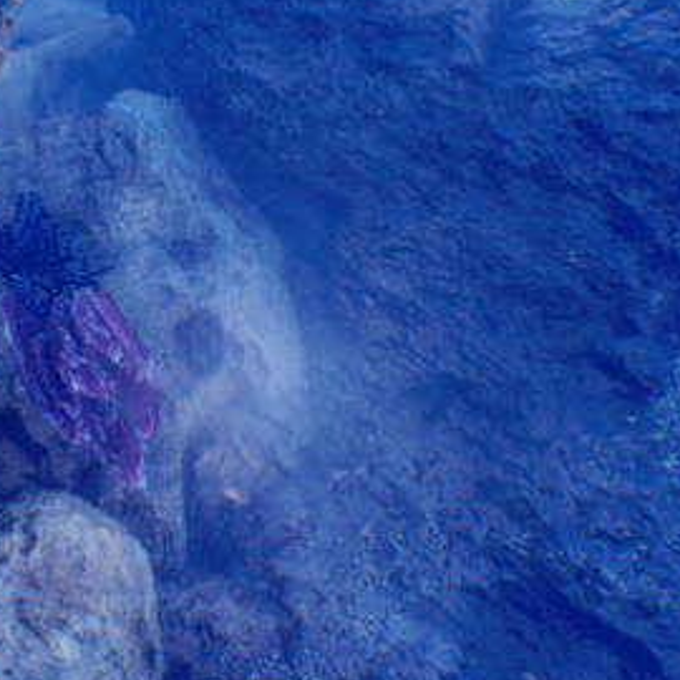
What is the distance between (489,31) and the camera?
6990mm

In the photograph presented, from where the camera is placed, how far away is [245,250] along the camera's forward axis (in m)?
7.23

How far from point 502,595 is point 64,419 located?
11.7 ft

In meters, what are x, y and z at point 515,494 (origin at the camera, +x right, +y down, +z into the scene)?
(1.23, 1.12, 6.71)

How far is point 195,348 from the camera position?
653 cm

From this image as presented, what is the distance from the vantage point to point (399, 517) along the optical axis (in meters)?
6.84

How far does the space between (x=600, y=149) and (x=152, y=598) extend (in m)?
4.55

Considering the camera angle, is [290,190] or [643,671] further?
[290,190]

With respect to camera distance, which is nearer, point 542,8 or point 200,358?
point 200,358

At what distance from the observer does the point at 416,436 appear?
7060mm

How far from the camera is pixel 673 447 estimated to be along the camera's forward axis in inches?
262

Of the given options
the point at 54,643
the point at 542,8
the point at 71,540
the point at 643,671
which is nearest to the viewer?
the point at 54,643

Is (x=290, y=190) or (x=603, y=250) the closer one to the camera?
(x=603, y=250)

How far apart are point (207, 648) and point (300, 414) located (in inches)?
87.3

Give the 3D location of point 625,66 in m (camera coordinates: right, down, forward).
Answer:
(2.08, -2.11, 6.51)

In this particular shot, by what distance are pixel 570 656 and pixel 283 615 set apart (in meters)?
2.05

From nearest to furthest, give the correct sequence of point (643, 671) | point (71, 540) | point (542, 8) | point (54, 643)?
1. point (54, 643)
2. point (71, 540)
3. point (643, 671)
4. point (542, 8)

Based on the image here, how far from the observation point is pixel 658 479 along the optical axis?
21.8 feet

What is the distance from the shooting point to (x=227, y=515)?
6583mm

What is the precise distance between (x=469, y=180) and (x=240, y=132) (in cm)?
201

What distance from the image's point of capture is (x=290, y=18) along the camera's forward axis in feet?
22.7

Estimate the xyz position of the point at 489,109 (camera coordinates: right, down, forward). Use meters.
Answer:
(1.14, -1.87, 6.69)

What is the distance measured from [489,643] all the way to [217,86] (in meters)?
5.00
